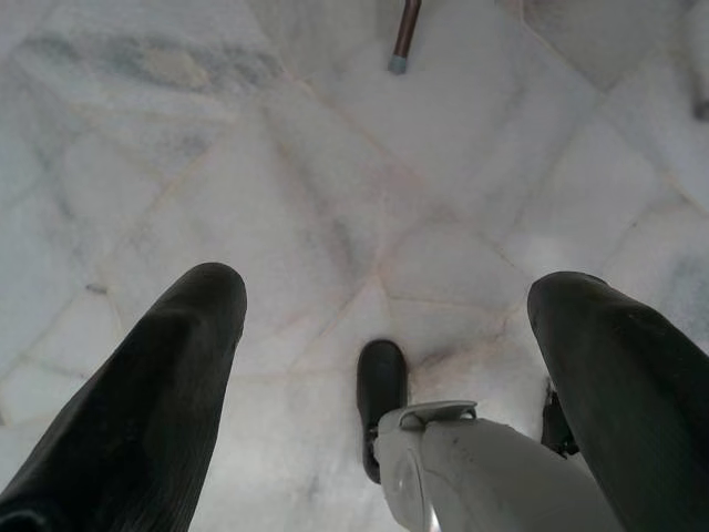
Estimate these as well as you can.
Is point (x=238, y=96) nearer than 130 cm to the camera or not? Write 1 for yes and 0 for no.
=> 1
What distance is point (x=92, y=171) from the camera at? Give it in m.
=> 0.654 m
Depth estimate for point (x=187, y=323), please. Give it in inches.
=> 3.0 in
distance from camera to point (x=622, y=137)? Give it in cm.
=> 66.6 cm
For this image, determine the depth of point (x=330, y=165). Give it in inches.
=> 25.8 in
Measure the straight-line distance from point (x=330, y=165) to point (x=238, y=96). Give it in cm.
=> 17.0 cm
